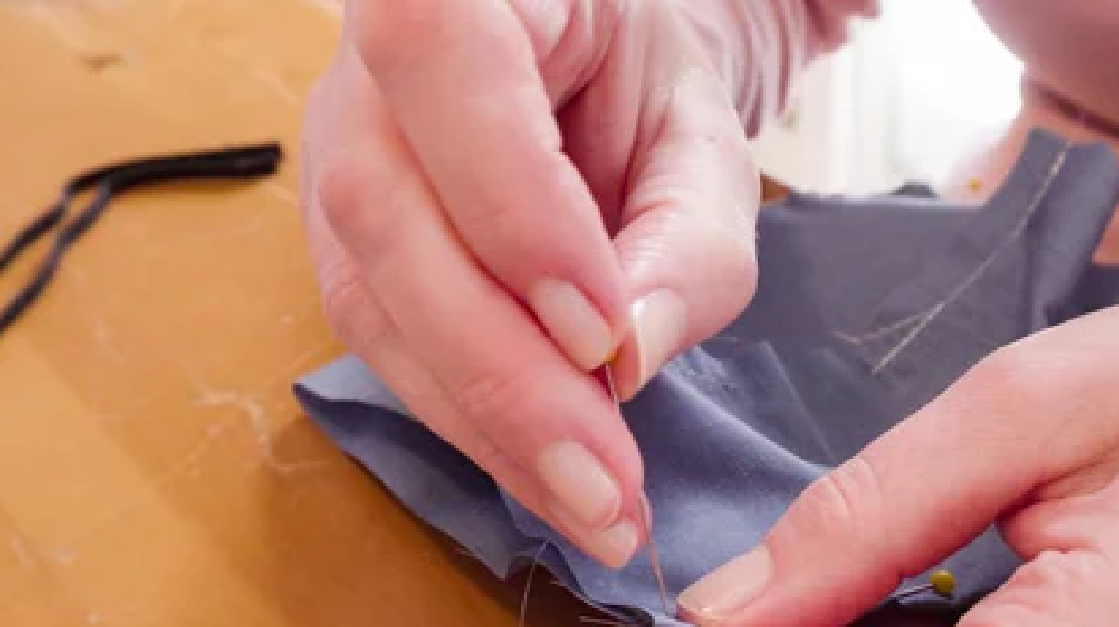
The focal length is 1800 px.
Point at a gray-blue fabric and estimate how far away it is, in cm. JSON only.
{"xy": [786, 370], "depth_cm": 35.3}
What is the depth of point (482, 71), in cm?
28.0
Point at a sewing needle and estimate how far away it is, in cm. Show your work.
Position in the image: (645, 517)
Endpoints: (607, 365), (669, 617)
Span in the image = sqrt((669 - 607)^2 + (617 - 365)^2) = 260 px
Actual span: about 4.5 cm
Distance = focal length * actual span / span in the image = 1800 * 4.5 / 260 = 31.2 cm
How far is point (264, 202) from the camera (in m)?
0.432
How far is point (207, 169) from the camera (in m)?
0.438
